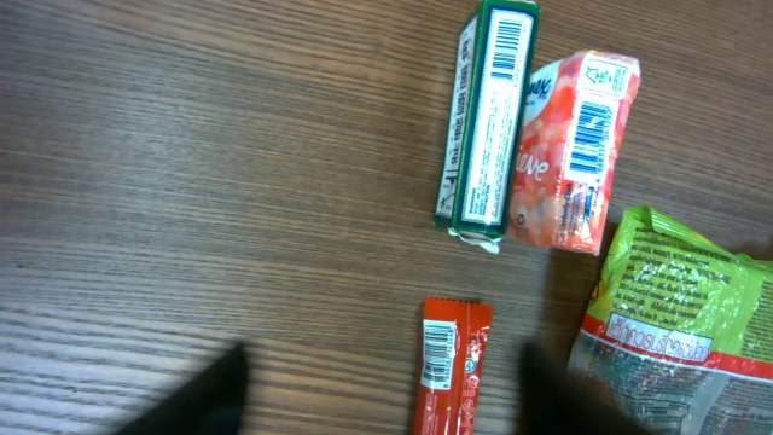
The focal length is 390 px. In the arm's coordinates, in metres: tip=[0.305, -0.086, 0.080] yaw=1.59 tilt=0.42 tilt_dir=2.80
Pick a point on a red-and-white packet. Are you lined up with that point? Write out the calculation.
Red-and-white packet: at (457, 320)
Going straight down, the gripper lands at: (354, 277)
Gap right in the picture ~ 0.051 m
Gap up in the picture ~ -0.022 m
Picture right, in the arm's axes = (cos(yaw), sin(yaw)) = (cos(1.59), sin(1.59)) = (-0.019, 1.000)
Picture up, in the arm's axes = (-sin(yaw), cos(yaw)) = (-1.000, -0.019)
Move = gap right * picture right + gap up * picture up = 0.051 * (-0.019, 1.000) + (-0.022) * (-1.000, -0.019) = (0.021, 0.051) m
Target = tip + move = (0.305, -0.086) + (0.021, 0.051) = (0.326, -0.035) m
Length of the move = sqrt(0.021**2 + 0.051**2) = 0.055 m
Lined up (within 0.02 m)? 0.055 >= 0.02, so no
